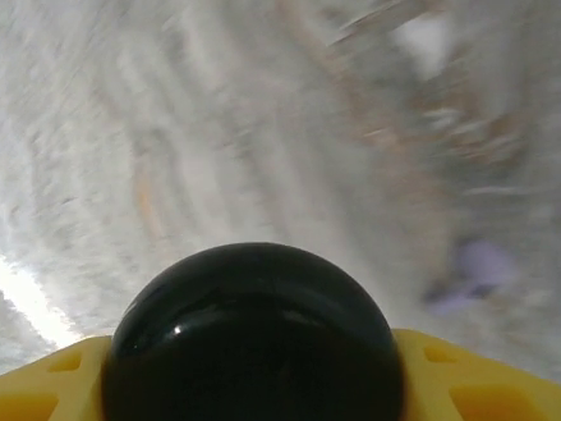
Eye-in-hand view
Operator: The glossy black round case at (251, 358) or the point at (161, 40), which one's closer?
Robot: the glossy black round case at (251, 358)
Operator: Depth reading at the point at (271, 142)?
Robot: 172 mm
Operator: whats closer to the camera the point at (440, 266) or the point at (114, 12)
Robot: the point at (114, 12)
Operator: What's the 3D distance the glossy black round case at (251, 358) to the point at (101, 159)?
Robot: 112 mm
